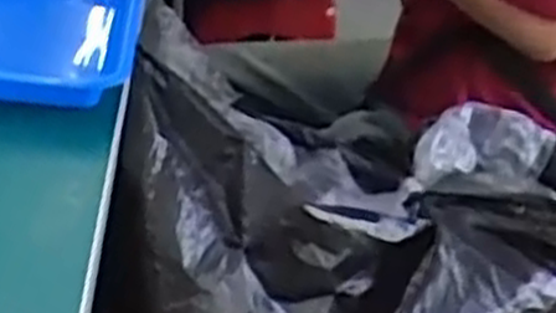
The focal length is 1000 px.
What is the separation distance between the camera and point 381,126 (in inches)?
41.81

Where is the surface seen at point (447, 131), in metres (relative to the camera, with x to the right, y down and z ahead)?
(0.148, -0.022, 0.900)

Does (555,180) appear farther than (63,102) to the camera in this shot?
Yes

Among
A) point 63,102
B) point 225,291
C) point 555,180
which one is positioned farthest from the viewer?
point 555,180

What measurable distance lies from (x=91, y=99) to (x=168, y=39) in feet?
1.290

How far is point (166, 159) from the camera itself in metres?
0.721

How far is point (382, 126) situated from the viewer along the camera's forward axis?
105.9cm

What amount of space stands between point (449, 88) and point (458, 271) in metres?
0.326

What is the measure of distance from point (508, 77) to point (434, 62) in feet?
0.253

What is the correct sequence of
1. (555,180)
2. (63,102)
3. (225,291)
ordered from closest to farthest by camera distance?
(63,102) → (225,291) → (555,180)

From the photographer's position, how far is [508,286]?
0.851m

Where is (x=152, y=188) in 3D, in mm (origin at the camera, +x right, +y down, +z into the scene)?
(-90, 23, 706)

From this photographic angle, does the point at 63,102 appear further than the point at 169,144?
No

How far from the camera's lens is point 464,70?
1077mm

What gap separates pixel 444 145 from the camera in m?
0.900

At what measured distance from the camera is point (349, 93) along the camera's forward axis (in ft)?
4.039

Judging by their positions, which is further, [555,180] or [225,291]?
[555,180]

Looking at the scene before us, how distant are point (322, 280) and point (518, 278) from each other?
7.49 inches

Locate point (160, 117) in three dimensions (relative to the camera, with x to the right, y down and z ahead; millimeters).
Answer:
(-86, -29, 724)

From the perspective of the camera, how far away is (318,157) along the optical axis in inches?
37.91

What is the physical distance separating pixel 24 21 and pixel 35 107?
0.241m

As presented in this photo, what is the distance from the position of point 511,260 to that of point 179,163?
31.4 cm

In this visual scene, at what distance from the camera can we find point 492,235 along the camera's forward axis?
872mm
